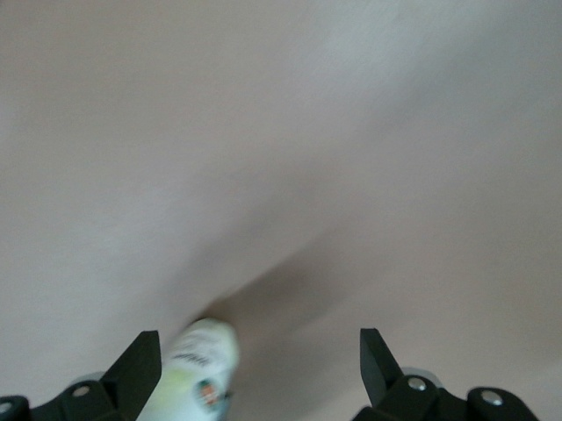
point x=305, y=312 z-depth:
40.5 cm.
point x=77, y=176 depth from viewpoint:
37.5 cm.
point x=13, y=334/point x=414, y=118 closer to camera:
Point x=414, y=118.
